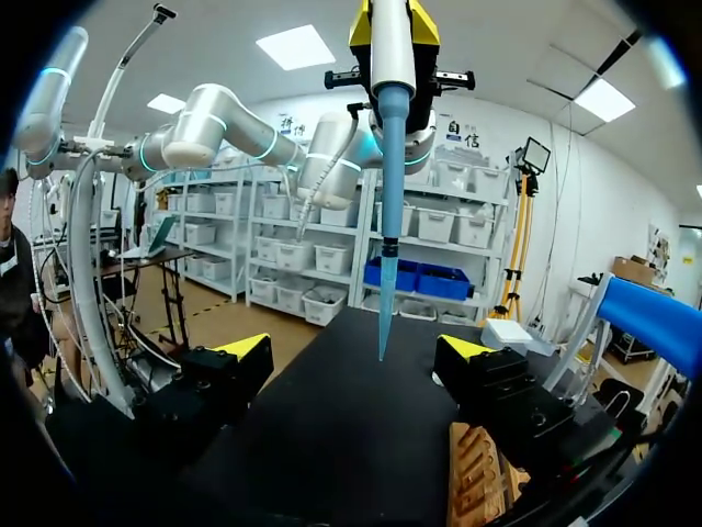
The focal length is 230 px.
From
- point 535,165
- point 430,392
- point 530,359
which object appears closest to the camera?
point 430,392

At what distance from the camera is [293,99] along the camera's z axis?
2450mm

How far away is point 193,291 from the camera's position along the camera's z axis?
2340 millimetres

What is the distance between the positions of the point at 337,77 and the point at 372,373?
467mm

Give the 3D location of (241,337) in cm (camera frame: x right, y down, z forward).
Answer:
(-95.3, 67.5, 168.7)

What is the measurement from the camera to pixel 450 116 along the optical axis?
2009mm

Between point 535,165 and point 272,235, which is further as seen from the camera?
point 272,235

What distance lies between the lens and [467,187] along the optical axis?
1.696 meters

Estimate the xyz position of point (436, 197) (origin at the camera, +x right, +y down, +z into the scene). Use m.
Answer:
(0.748, -0.558, 2.023)

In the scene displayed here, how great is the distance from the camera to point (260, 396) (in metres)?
0.293

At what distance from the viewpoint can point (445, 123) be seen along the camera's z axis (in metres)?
2.035

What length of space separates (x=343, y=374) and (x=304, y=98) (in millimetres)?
3089

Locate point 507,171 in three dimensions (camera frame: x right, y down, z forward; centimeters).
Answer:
(125.1, -70.1, 152.0)

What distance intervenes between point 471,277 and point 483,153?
1.305 metres

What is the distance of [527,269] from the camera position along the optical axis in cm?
195.4

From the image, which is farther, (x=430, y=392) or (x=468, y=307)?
(x=468, y=307)

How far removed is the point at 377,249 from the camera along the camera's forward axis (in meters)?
2.359

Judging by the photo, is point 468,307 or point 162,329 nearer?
point 162,329

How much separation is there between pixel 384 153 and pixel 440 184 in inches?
70.52

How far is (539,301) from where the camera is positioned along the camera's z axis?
6.336ft

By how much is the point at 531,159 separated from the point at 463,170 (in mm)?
579

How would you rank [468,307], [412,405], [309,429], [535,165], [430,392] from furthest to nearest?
[468,307], [535,165], [430,392], [412,405], [309,429]

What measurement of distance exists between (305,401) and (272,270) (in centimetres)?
236.8
